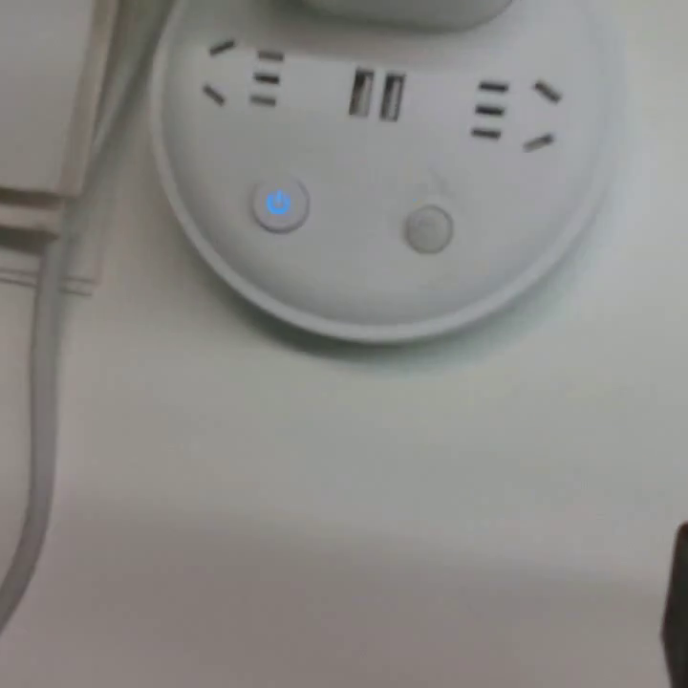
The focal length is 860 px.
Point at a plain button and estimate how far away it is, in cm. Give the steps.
Location: (427, 228)
Edge pixels: (404, 229), (453, 229)
Size in the image = 453 - 404 = 49 px
Physical size ≈ 1.3 cm
Depth = focal length * physical size / size in the image = 860 * 1.3 / 49 = 22.8 cm
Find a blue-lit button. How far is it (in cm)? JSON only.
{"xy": [277, 204], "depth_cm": 24.0}
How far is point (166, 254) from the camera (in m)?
0.276
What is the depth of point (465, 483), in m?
0.262
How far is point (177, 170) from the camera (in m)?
0.248
